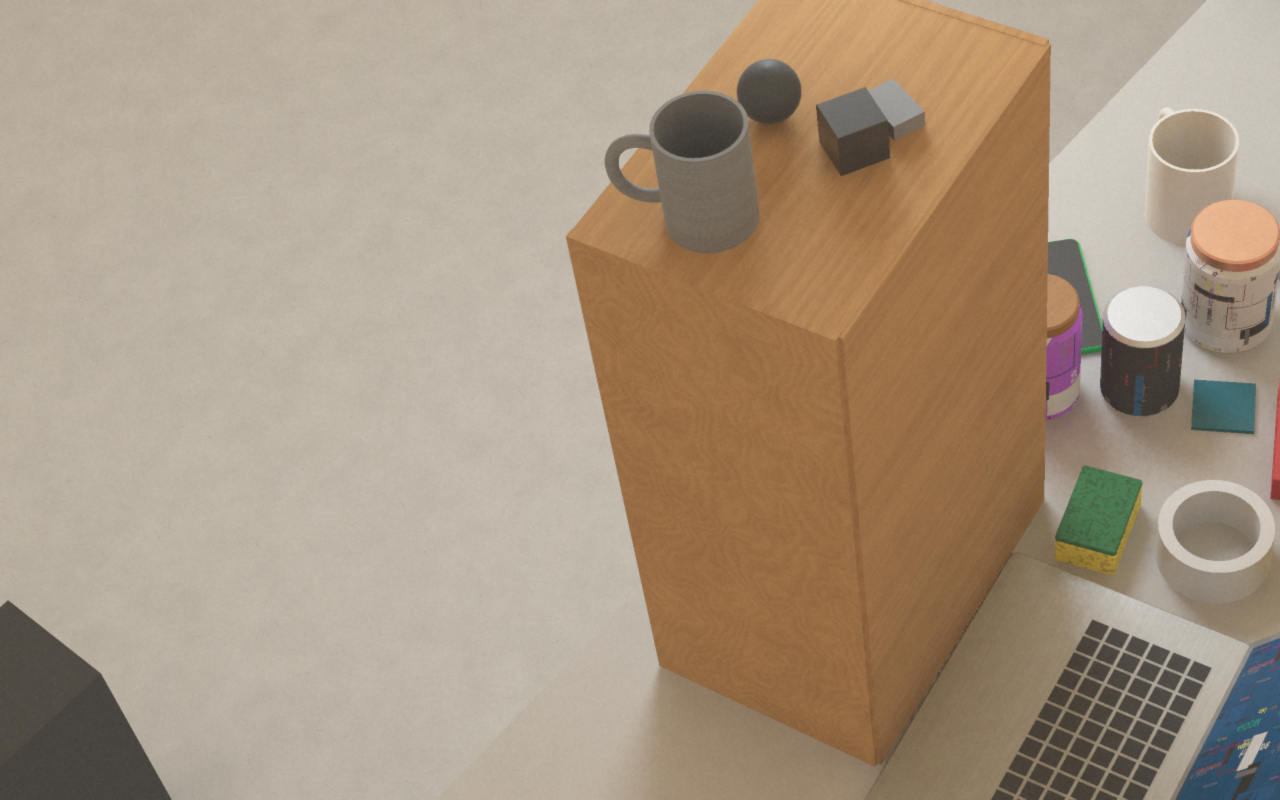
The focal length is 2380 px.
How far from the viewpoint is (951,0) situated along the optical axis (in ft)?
12.841

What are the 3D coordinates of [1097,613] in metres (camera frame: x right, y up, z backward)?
(0.403, -0.188, -2.097)

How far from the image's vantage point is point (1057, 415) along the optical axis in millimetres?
2243

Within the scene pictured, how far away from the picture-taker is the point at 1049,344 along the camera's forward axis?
7.085 feet

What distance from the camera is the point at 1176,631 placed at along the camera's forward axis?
2.076m

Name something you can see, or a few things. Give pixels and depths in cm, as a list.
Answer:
- mug [1188, 169]: 228.6 cm

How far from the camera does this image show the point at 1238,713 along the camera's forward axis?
6.490 feet

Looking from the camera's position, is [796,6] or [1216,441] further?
[1216,441]

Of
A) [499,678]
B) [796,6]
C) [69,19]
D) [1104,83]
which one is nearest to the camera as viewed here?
[796,6]

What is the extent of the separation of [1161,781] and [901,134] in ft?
2.068

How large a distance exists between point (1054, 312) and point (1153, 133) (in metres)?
0.275

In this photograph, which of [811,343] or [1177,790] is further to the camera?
[1177,790]

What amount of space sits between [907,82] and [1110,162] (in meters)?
0.757

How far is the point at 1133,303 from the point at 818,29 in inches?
21.23

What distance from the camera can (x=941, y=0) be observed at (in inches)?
154.20

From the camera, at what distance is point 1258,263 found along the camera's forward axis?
2178 mm

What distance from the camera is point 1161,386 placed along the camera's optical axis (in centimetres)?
220.4

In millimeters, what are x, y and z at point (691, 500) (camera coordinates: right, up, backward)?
(41, -79, -1875)
